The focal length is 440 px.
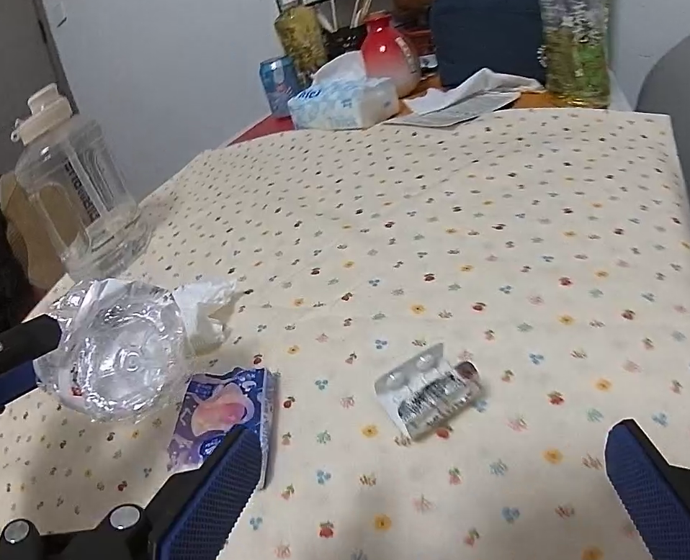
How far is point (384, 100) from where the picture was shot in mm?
576

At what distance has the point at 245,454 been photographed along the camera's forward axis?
0.104 m

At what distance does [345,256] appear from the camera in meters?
0.341

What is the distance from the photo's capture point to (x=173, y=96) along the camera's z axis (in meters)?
1.288

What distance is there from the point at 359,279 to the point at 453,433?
0.467ft

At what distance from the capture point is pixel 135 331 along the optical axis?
0.203 metres

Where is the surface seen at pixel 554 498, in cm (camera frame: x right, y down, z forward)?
(8.5, 9.2, 15.4)

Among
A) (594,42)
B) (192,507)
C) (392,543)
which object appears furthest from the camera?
(594,42)

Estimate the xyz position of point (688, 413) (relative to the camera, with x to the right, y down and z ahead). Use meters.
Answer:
(0.159, 0.063, 0.155)

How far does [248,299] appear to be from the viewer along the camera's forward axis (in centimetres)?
33.3

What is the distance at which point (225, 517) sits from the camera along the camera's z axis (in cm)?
9.0

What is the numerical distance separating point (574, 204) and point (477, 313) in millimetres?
143

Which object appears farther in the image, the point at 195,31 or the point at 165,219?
the point at 195,31

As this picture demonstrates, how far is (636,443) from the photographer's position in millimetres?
81

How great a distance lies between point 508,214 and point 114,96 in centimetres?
160.9

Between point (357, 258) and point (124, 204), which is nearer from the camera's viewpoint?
point (357, 258)

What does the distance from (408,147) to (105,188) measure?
34.8 centimetres

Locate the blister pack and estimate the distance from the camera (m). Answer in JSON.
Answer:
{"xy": [431, 389], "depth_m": 0.200}
